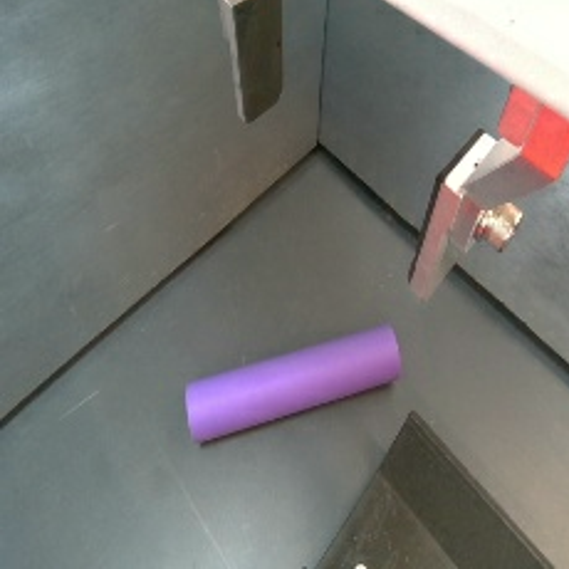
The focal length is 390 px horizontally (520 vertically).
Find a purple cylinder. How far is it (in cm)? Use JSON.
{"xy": [295, 384], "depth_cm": 26.8}
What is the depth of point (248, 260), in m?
0.352
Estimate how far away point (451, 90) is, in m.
0.343
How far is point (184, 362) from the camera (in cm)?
30.7
